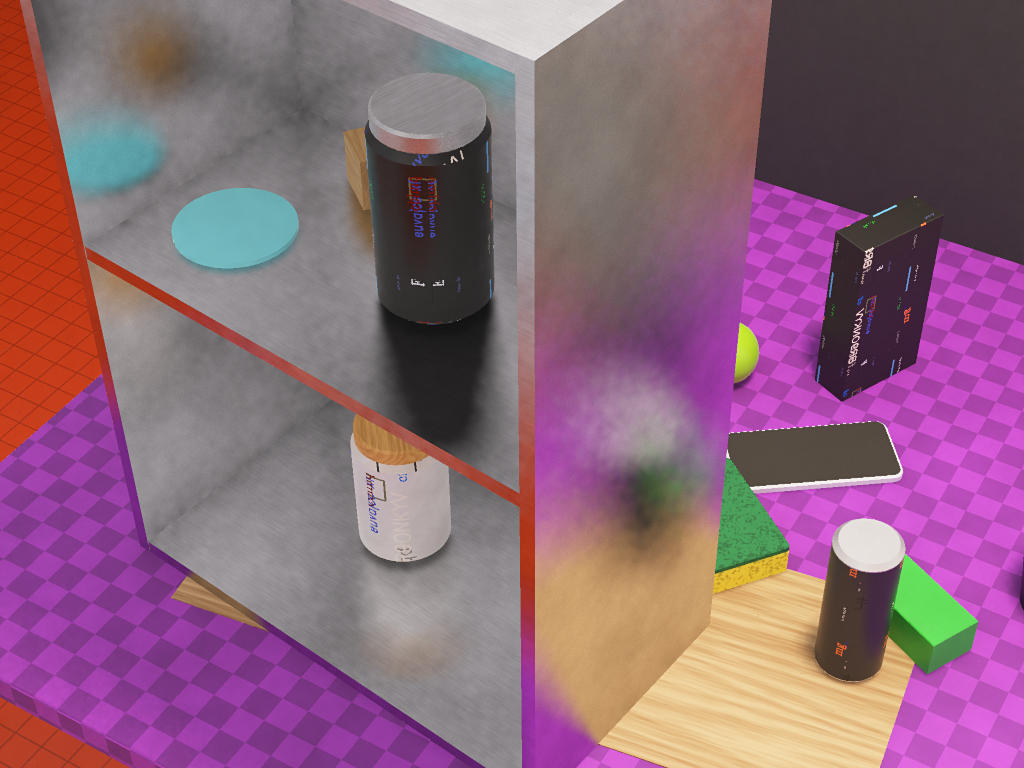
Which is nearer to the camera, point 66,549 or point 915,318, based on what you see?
point 66,549

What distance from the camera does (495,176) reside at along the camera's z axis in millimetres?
1285

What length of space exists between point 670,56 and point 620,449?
27.7 centimetres

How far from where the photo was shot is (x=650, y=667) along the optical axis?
4.425ft

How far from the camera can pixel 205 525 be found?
1.48m

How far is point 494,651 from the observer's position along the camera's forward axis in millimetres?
1380

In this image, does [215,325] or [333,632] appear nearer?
[215,325]

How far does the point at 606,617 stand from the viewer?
123.7 centimetres

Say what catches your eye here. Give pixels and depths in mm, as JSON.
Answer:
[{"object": "phone", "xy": [815, 457], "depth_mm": 1543}, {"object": "coaster", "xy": [235, 228], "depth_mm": 1270}]

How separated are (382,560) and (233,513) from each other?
0.14 m

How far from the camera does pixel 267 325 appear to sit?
3.925ft

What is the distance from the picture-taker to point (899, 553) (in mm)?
1289

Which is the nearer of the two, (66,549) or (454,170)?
(454,170)

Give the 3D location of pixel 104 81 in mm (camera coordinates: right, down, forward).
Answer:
(-278, -206, 1211)

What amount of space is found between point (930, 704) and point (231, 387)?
613 millimetres

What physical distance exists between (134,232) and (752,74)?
473mm

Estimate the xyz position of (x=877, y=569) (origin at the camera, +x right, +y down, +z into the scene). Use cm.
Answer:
(26.3, 13.4, 128.1)

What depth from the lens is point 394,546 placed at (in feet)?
4.70
